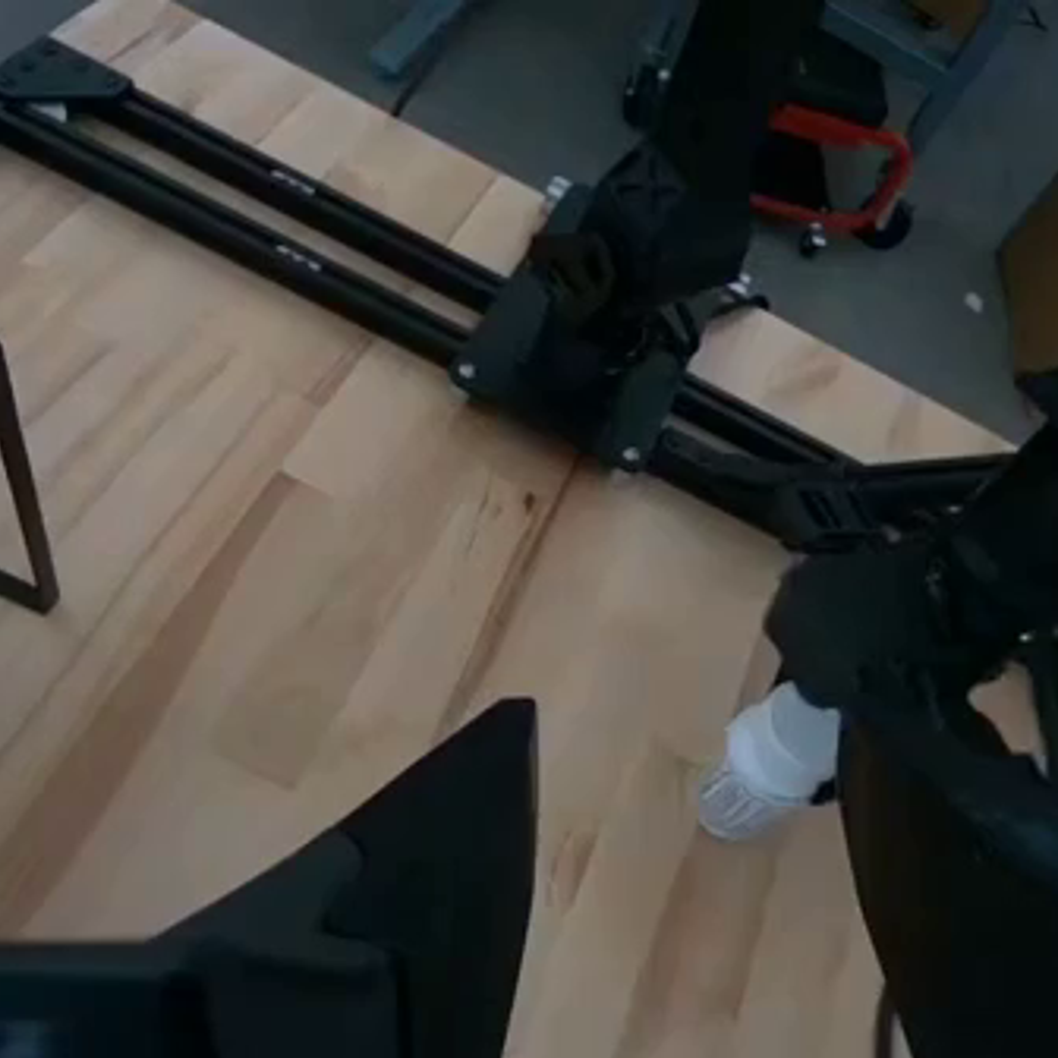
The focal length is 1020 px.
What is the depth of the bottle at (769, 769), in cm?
48.2
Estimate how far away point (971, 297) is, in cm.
231.6
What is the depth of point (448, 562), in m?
0.553
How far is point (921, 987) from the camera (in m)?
0.086
